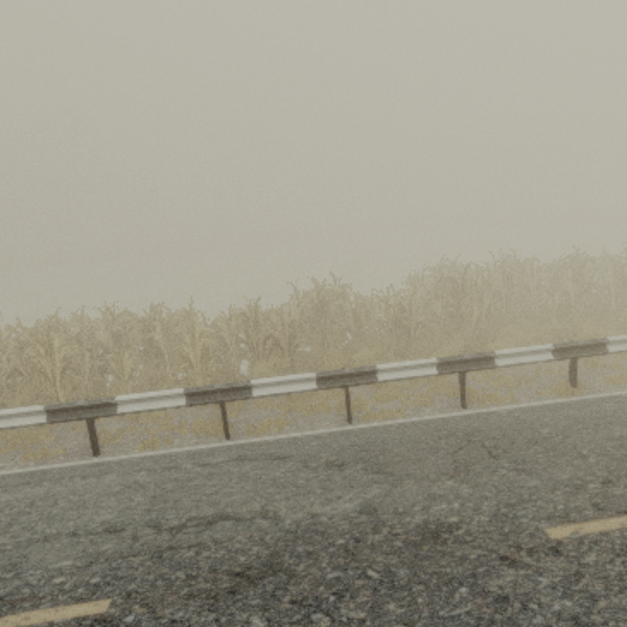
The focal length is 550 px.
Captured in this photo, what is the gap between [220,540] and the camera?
5.73m

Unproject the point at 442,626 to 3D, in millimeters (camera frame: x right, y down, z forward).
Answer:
(1021, 2465, 4136)

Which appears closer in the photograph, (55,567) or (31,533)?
(55,567)

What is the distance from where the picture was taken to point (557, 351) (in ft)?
29.5

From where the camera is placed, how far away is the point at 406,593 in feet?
14.9

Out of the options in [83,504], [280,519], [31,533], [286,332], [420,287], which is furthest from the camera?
[420,287]

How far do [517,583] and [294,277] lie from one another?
32.4 m

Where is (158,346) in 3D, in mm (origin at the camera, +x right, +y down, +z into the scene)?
(-3304, 748, 12365)

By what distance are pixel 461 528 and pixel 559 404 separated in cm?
409

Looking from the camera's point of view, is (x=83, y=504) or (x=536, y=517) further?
(x=83, y=504)

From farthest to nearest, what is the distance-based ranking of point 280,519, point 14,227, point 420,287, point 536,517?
point 14,227 → point 420,287 → point 280,519 → point 536,517

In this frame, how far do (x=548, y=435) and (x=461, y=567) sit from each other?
3.26 m

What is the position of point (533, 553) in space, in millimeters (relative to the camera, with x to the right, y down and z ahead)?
(2042, 2233, 4812)

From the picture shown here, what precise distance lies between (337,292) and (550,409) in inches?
271

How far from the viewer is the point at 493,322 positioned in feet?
44.9

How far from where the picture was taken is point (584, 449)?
265 inches

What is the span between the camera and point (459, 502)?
5848 mm

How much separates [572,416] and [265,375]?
19.2 feet

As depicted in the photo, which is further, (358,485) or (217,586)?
(358,485)

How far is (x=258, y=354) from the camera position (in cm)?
1204

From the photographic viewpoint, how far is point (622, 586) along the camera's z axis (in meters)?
4.26
